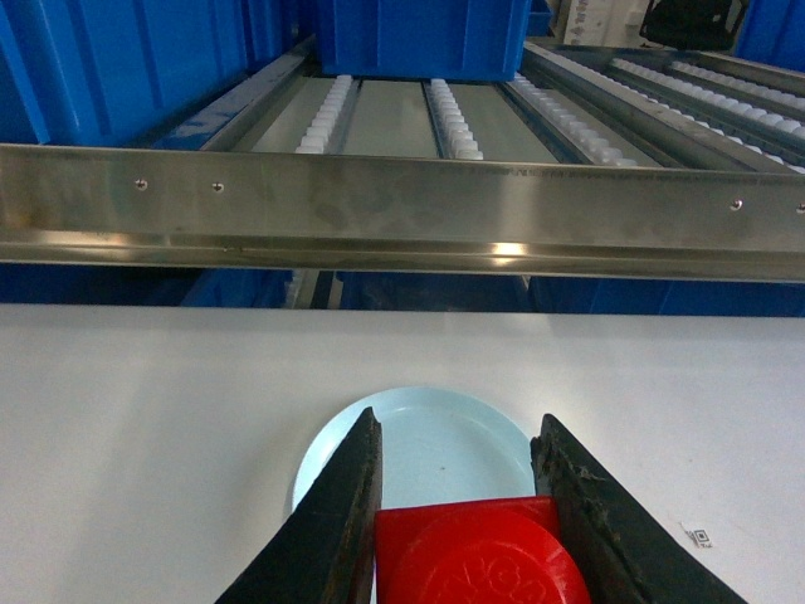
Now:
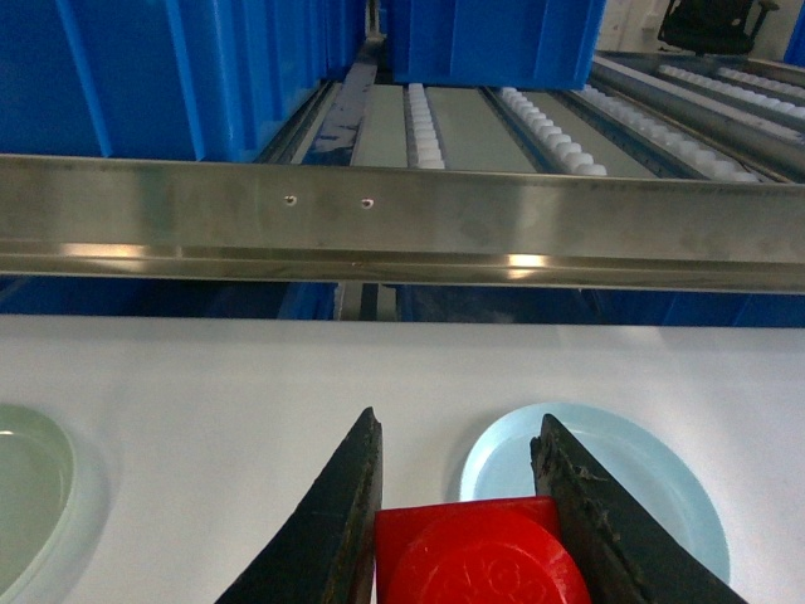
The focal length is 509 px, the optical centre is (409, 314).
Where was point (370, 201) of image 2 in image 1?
[221, 186]
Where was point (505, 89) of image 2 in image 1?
[432, 81]
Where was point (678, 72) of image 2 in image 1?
[628, 65]
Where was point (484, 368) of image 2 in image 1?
[363, 352]
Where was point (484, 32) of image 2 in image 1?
[410, 24]
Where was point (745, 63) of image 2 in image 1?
[697, 57]
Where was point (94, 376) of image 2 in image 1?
out of view
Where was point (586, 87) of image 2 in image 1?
[519, 79]
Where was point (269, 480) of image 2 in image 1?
[121, 458]
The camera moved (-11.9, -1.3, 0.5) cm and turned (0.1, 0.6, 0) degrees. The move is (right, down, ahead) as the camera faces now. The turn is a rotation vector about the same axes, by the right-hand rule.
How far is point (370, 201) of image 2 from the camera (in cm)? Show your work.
In image 1: (221, 186)
Lens distortion: small
With the camera's turn undone = (221, 186) rotated by (-0.1, -0.6, 0) degrees = (215, 186)
Parallax in x = 215 - 370 = -155 px
Pixels from centre = 215 - 409 = -194 px
Depth = (focal length * move right - pixels from centre * move ahead) / parallax = (509 * (-11.9) - (-194) * 0.5) / (-155) = (-6057.1 - (-97)) / (-155) = -5960.1 / (-155) = 38.5 cm
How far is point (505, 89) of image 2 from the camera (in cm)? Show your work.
In image 1: (432, 81)
Lens distortion: small
With the camera's turn undone = (432, 81) rotated by (-0.1, -0.6, 0) degrees = (427, 82)
Parallax in x = 427 - 505 = -78 px
Pixels from centre = 427 - 409 = 18 px
Depth = (focal length * move right - pixels from centre * move ahead) / parallax = (509 * (-11.9) - 18 * 0.5) / (-78) = (-6057.1 - 9) / (-78) = -6066.1 / (-78) = 77.8 cm
